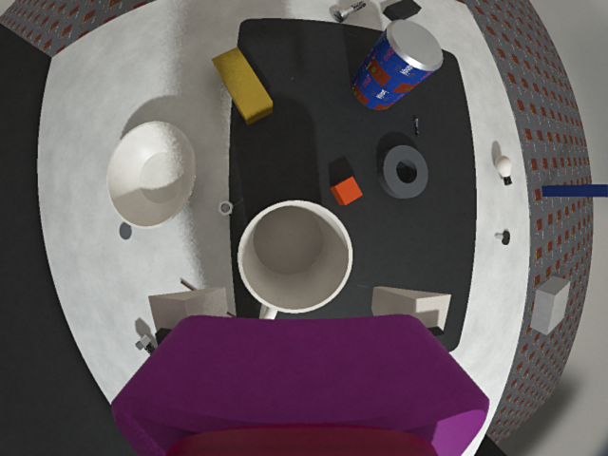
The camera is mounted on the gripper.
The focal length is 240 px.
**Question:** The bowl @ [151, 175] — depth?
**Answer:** About 25.9 cm.

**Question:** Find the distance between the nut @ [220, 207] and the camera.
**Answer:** Somewhere near 26.9 cm.

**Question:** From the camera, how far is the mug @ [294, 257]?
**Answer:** Around 28.9 cm.

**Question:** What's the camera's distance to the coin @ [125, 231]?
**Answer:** 26.1 cm or so.

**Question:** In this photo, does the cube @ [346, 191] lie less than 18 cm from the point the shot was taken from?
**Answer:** no

